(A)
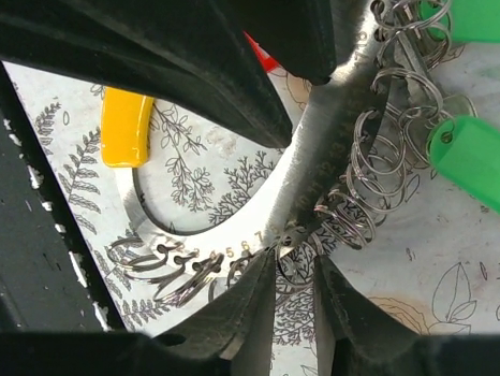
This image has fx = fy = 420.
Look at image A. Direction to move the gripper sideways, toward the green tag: right.
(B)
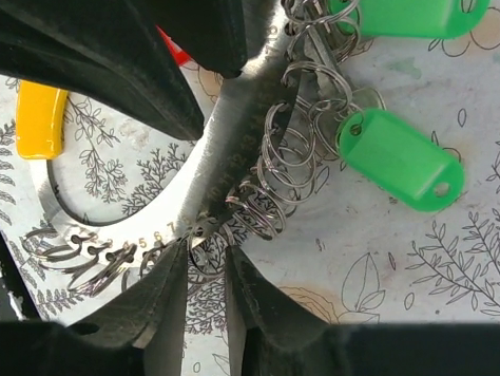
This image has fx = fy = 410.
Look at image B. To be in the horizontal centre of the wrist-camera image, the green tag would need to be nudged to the left.
